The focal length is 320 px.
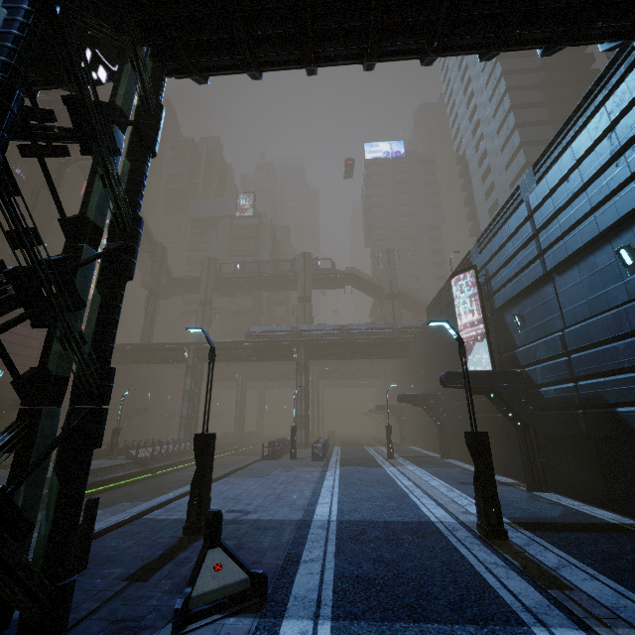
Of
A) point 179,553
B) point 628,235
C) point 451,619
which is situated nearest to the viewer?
point 451,619

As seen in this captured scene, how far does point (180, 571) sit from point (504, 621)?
224 inches

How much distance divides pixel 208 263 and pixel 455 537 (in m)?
53.6

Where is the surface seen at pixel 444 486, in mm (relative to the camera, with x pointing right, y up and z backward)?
(5694, -7555, -14180)

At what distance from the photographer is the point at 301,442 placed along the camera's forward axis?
37.5 m

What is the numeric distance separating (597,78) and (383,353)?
29.7 meters

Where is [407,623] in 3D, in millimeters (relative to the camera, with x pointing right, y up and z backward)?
(1298, -4425, -4590)

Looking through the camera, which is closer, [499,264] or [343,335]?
[499,264]

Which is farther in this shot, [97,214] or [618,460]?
[618,460]

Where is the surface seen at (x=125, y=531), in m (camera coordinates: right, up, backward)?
(-5.23, -5.83, -8.66)

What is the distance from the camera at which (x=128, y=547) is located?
7.54 meters

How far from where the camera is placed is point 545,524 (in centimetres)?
891

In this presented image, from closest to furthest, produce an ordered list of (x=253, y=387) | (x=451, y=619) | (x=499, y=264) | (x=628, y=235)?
(x=451, y=619)
(x=628, y=235)
(x=499, y=264)
(x=253, y=387)

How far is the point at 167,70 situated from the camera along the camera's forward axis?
736 centimetres

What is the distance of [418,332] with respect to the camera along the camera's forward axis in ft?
109

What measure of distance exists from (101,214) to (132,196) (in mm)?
772

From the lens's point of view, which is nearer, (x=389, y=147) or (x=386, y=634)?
(x=386, y=634)

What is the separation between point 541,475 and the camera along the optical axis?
12891 mm

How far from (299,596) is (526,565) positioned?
4624 mm

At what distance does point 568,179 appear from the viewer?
11.2 meters

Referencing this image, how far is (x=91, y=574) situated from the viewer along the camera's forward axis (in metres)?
6.16

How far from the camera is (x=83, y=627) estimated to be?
15.0 ft

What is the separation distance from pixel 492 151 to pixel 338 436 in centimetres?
5696
